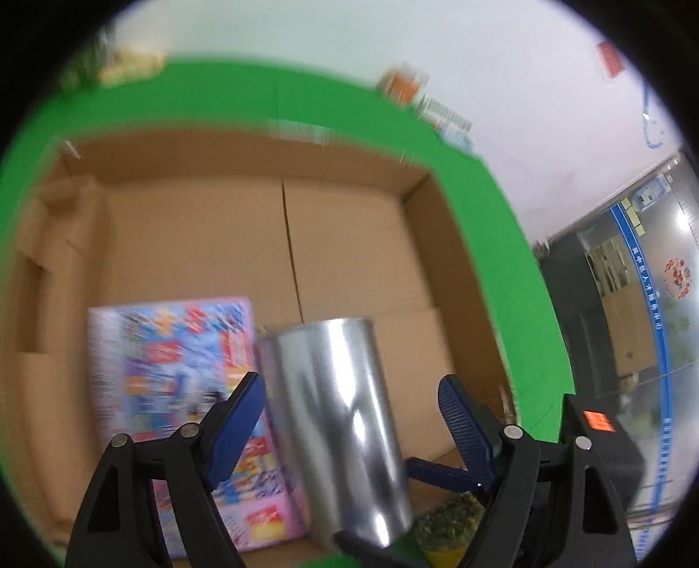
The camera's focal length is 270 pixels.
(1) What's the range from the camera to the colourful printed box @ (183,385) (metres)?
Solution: 0.140 metres
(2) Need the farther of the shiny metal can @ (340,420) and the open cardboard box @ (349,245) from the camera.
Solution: The open cardboard box
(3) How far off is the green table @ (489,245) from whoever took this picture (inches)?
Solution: 17.5 inches
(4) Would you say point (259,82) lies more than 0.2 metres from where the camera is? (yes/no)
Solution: Yes
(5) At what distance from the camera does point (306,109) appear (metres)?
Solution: 0.362 metres
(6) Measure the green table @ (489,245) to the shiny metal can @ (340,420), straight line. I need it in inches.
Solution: 17.4 inches
